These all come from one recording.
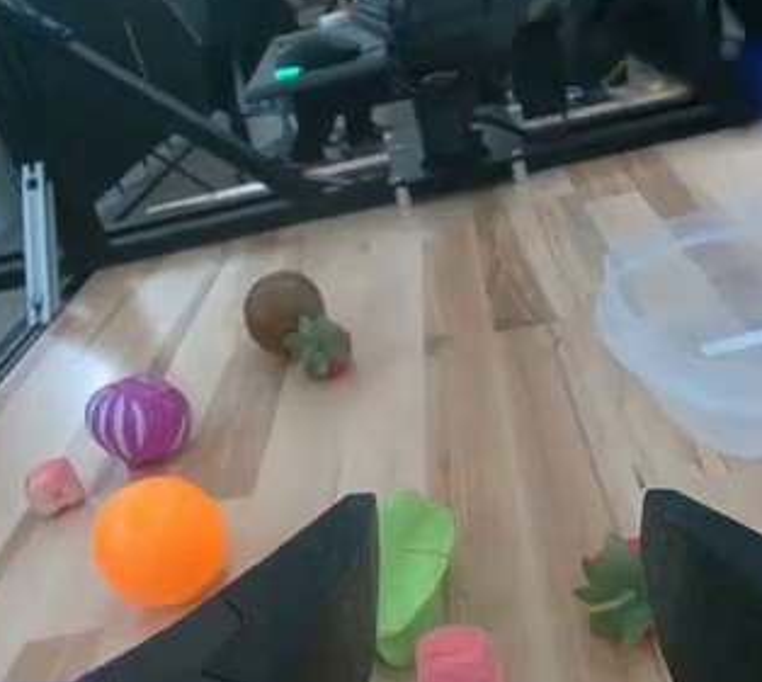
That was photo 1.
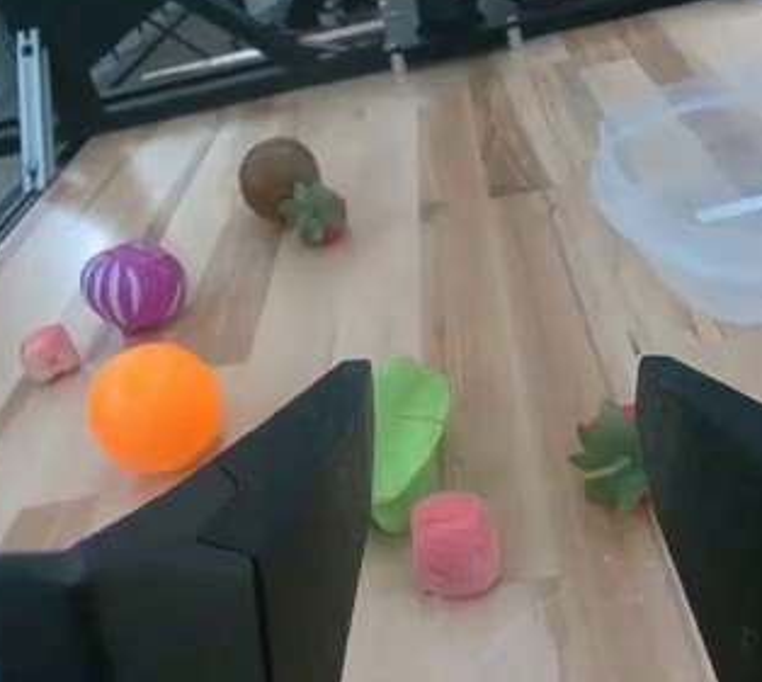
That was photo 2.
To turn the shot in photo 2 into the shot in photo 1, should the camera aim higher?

yes

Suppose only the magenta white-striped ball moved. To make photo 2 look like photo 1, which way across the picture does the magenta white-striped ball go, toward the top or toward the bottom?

toward the bottom

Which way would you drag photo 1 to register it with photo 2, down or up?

up

